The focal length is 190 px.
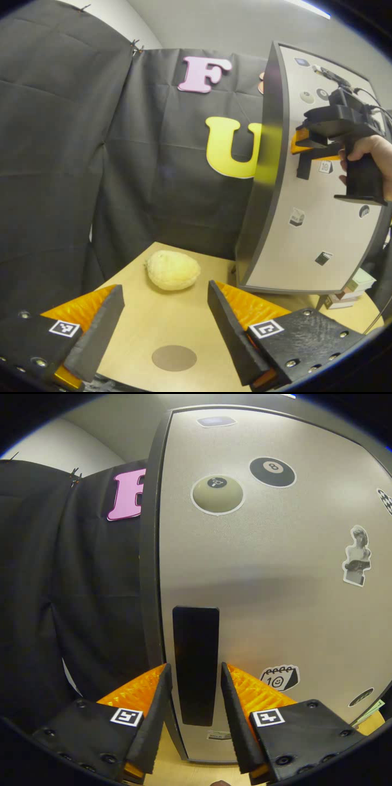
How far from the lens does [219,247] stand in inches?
38.61

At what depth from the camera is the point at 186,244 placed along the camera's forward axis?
39.25 inches

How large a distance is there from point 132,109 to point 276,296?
1.288 metres

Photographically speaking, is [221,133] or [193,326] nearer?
[193,326]

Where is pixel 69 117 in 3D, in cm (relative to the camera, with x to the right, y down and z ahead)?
(-56.6, -42.2, 64.0)

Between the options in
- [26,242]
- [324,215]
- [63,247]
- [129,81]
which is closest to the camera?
[324,215]

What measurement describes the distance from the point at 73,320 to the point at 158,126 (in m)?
1.031

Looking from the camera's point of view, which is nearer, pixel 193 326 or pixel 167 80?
pixel 193 326

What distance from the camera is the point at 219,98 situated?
92.8 cm

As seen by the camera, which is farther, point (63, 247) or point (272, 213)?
point (63, 247)

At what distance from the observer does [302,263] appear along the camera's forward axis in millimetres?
431

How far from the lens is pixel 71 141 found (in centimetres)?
69.5

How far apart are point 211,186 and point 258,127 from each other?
0.438 m

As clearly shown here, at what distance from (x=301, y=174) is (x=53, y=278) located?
44.64 inches

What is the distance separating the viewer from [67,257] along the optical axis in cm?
75.8

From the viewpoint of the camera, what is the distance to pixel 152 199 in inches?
38.51

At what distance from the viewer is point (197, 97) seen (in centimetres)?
93.4

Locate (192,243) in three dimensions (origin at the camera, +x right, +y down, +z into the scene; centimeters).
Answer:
(-1.3, 29.8, 99.3)

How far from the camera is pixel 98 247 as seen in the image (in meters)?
1.042

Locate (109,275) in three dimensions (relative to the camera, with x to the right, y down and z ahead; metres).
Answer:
(-0.575, 0.635, 1.082)

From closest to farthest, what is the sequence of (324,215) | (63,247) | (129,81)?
(324,215)
(63,247)
(129,81)

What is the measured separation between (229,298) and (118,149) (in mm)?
1035

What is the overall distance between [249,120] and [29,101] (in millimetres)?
1058
